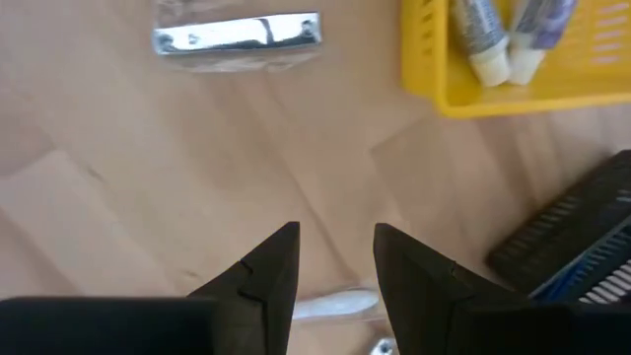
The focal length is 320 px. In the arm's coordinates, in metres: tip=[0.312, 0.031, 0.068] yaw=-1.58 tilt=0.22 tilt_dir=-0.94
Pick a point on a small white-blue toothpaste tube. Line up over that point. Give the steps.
Small white-blue toothpaste tube: at (487, 37)
Spot straight below the gripper: (307, 179)
Error right in the picture ≈ 0.087 m
Error up in the picture ≈ 0.076 m
Picture right, in the arm's axes = (cos(yaw), sin(yaw)) = (cos(-1.58), sin(-1.58)) = (-0.009, -1.000)
Picture up, in the arm's axes = (-sin(yaw), cos(yaw)) = (1.000, -0.009)
Move = error right × picture right + error up × picture up = 0.087 × (-0.009, -1.000) + 0.076 × (1.000, -0.009) = (0.075, -0.088) m
New position = tip + move = (0.312, 0.031) + (0.075, -0.088) = (0.387, -0.057) m
Distance to move = √(0.075² + (-0.088)²) = 0.116 m
Already lined up (within 0.02 m)? 0.116 ≥ 0.02, so no
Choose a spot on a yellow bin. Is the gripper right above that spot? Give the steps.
Yellow bin: at (584, 74)
Spot straight below the gripper: (307, 179)
Error right in the picture ≈ 0.172 m
Error up in the picture ≈ 0.062 m
Picture right, in the arm's axes = (cos(yaw), sin(yaw)) = (cos(-1.58), sin(-1.58)) = (-0.009, -1.000)
Picture up, in the arm's axes = (-sin(yaw), cos(yaw)) = (1.000, -0.009)
Move = error right × picture right + error up × picture up = 0.172 × (-0.009, -1.000) + 0.062 × (1.000, -0.009) = (0.060, -0.173) m
New position = tip + move = (0.312, 0.031) + (0.060, -0.173) = (0.372, -0.142) m
Distance to move = √(0.060² + (-0.173)²) = 0.183 m
Lined up (within 0.02 m)? 0.183 ≥ 0.02, so no
